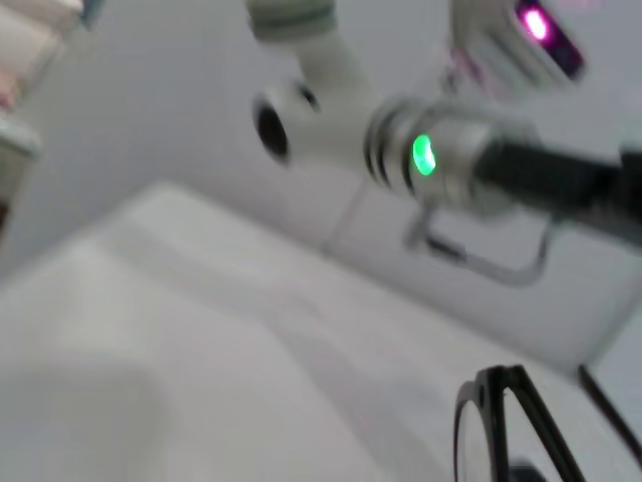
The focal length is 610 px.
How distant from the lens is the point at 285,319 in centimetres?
57.0

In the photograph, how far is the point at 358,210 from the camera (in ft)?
2.37

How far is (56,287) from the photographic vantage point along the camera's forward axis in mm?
424

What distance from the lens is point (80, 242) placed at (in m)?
0.50

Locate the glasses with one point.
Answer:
[511, 426]

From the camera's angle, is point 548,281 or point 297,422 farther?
point 548,281

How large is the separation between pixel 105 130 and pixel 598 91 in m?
0.56

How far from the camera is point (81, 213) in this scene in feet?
2.46

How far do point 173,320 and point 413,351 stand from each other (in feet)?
0.94

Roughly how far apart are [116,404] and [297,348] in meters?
0.20

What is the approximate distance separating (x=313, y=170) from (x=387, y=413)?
30.9 cm

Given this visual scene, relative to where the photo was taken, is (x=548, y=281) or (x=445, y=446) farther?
(x=548, y=281)

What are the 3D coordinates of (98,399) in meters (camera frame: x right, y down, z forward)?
(-0.130, 0.088, 0.348)

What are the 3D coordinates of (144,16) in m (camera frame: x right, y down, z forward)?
(-0.203, -0.251, 0.680)

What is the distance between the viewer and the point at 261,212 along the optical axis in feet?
2.40

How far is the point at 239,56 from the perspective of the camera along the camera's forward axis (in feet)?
2.24

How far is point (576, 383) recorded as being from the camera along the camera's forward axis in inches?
31.14

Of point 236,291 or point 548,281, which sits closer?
point 236,291
